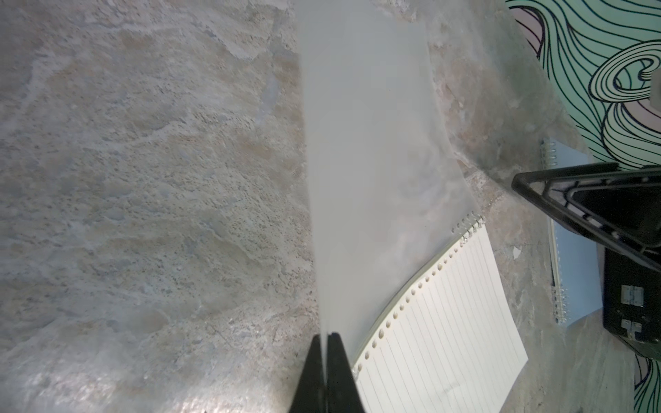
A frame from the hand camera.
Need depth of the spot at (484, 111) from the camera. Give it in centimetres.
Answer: 27.9 centimetres
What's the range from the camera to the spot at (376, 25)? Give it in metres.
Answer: 0.207 metres
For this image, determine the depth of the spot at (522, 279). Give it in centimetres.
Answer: 28.7 centimetres
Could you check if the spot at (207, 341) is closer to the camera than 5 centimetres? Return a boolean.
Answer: False
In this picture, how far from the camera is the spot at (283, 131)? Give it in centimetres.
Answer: 15.9 centimetres
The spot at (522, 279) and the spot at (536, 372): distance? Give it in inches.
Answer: 4.3 inches
